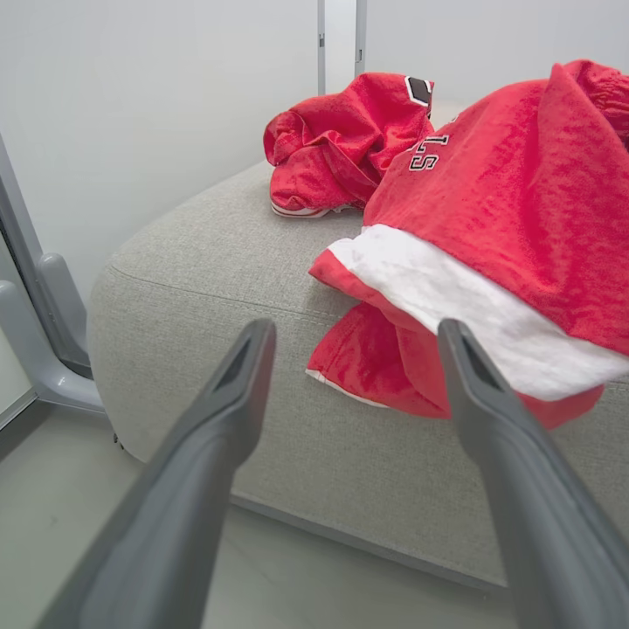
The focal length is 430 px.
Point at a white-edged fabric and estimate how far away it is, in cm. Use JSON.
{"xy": [550, 363], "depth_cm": 16.7}
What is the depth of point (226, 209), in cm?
43.4
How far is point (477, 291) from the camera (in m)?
0.174
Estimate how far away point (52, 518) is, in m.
0.519
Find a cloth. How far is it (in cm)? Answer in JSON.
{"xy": [333, 141], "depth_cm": 37.3}
